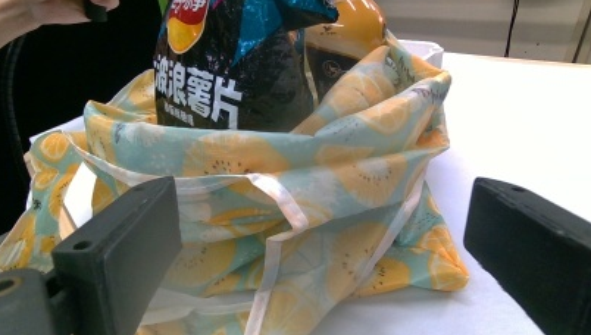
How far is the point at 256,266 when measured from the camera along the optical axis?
0.168 m

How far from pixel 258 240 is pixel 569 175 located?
0.794 ft

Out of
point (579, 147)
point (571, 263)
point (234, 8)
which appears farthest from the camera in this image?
point (579, 147)

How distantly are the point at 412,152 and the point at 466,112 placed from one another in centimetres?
22.2

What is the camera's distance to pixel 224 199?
136mm

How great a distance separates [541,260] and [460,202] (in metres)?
0.184

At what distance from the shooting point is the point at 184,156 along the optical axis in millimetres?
126

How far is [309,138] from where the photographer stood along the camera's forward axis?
136mm

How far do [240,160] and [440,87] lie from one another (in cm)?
11.5

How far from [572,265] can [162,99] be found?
18.7cm

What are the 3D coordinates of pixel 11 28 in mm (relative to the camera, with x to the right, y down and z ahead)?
(-338, -165, 374)

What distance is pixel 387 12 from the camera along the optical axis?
5.132 ft

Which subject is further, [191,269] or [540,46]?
[540,46]

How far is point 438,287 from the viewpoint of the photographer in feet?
0.582

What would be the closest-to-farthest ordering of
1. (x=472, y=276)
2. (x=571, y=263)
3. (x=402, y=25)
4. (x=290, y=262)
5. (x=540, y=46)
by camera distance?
(x=571, y=263) < (x=290, y=262) < (x=472, y=276) < (x=540, y=46) < (x=402, y=25)

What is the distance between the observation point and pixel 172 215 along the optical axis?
0.084 meters

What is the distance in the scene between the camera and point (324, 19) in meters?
0.129

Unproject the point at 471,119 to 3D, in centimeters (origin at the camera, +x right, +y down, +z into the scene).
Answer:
(17.8, -4.8, 32.5)

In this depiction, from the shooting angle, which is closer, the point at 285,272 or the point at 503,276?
the point at 503,276

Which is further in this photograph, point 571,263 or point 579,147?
point 579,147

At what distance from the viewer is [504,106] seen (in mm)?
333

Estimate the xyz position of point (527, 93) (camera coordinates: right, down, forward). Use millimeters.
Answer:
(251, -80, 347)

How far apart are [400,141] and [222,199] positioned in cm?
8.8
